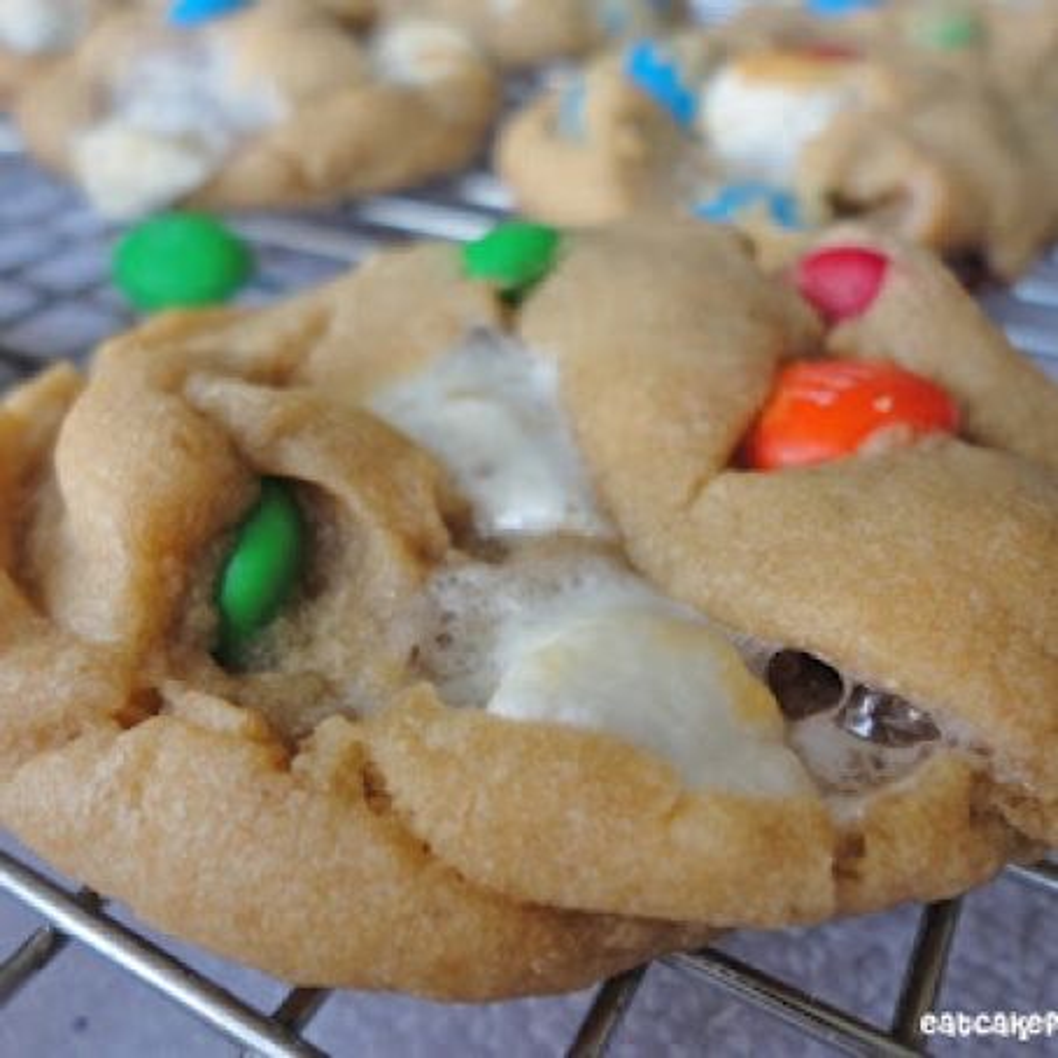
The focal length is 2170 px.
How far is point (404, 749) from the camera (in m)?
0.14
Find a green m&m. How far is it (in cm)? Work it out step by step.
Pixel: (259, 569)
Endpoints: (229, 662), (287, 485)
Apparent size = sqrt((287 - 229)^2 + (662 - 485)^2) = 186 px
True size: about 1.3 cm
Depth = focal length * true size / apparent size = 2170 * 1.3 / 186 = 15.2 cm
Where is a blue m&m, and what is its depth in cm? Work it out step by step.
Pixel: (751, 201)
Endpoints: (700, 203), (800, 210)
Apparent size = sqrt((800 - 700)^2 + (210 - 203)^2) = 100 px
True size: about 1.1 cm
Depth = focal length * true size / apparent size = 2170 * 1.1 / 100 = 23.9 cm
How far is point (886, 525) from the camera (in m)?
0.14
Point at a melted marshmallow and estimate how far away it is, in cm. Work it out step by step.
Pixel: (609, 667)
Endpoints: (436, 593), (809, 779)
Apparent size = sqrt((809 - 436)^2 + (779 - 593)^2) = 417 px
True size: about 2.7 cm
Depth = focal length * true size / apparent size = 2170 * 2.7 / 417 = 14.1 cm
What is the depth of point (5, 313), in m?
0.23
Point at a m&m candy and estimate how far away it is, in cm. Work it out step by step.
Pixel: (844, 413)
Endpoints: (749, 434), (947, 395)
Apparent size = sqrt((947 - 749)^2 + (434 - 395)^2) = 202 px
True size: about 1.4 cm
Depth = focal length * true size / apparent size = 2170 * 1.4 / 202 = 15.0 cm
